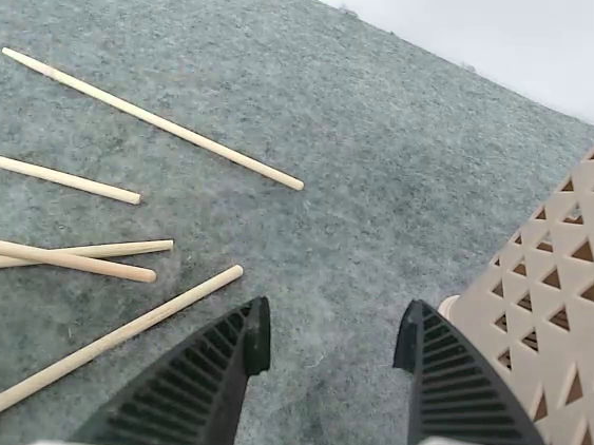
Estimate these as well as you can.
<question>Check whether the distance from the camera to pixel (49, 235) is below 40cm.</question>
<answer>Yes</answer>
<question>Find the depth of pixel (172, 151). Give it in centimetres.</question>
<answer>23.3</answer>
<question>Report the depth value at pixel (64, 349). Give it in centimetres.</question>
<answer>17.6</answer>
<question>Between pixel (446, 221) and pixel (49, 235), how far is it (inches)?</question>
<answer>7.3</answer>
